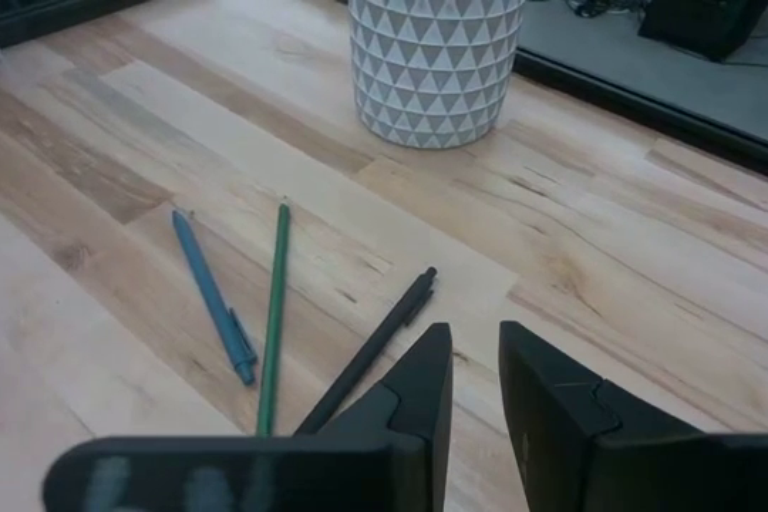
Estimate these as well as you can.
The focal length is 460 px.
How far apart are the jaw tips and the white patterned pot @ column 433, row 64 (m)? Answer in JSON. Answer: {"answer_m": 0.262}
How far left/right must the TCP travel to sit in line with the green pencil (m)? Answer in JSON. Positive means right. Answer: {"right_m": -0.105}
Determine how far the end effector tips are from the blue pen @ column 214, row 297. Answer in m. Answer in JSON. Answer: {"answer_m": 0.217}
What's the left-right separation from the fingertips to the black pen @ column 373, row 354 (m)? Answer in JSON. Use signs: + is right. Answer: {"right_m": -0.043}
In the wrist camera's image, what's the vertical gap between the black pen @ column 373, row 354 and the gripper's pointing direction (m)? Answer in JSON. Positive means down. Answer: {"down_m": 0.086}
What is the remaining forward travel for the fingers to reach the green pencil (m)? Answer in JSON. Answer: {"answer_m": 0.143}
